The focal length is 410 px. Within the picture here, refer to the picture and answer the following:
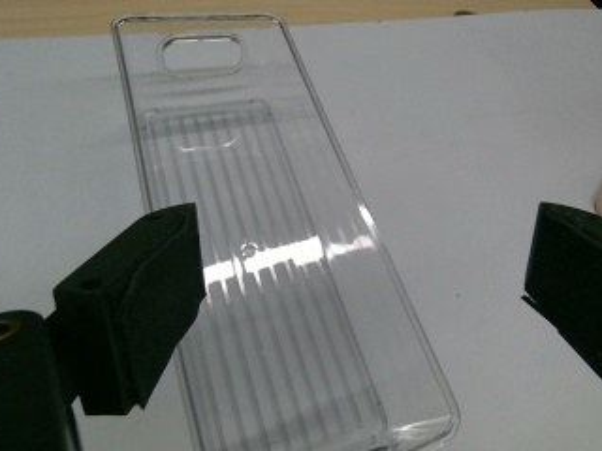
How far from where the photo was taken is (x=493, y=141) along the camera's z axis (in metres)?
0.346

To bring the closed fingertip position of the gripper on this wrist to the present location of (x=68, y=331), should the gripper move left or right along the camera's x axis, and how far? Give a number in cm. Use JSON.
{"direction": "left", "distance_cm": 5.8}

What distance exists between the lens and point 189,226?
92mm

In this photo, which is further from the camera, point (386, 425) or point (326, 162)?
point (326, 162)

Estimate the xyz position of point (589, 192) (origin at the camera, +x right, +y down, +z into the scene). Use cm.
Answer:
(25.6, -2.9, 33.7)

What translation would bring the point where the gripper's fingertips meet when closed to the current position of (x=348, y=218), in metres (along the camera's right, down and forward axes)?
(0.013, -0.007, 0.174)

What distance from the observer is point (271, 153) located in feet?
0.984

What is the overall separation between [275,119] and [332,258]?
121 mm

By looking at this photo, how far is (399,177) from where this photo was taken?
1.014ft

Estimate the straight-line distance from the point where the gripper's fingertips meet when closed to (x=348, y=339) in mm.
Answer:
149

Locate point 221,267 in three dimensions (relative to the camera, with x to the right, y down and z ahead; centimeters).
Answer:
(-4.7, 2.6, 25.2)

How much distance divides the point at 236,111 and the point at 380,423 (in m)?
0.235

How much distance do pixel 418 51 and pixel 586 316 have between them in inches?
14.49

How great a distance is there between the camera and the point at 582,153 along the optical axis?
0.360 m

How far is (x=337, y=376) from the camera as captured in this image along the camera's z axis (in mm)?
232

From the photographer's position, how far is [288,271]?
0.847 feet

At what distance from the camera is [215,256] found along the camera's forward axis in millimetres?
255

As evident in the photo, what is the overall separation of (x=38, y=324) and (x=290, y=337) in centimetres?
17.9

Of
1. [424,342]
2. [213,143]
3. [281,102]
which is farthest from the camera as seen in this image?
[281,102]

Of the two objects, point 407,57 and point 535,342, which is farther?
point 407,57

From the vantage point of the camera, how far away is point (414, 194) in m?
0.304

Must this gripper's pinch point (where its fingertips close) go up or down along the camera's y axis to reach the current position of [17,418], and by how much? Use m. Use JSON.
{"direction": "down", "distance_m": 0.022}

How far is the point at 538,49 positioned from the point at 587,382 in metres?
0.355

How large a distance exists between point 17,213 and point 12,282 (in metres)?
0.043

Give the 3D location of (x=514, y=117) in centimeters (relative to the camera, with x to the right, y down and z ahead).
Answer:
(20.2, -10.2, 36.7)

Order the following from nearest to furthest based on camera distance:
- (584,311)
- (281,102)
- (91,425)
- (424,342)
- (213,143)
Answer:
(584,311) → (91,425) → (424,342) → (213,143) → (281,102)

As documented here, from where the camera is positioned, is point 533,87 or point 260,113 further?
point 533,87
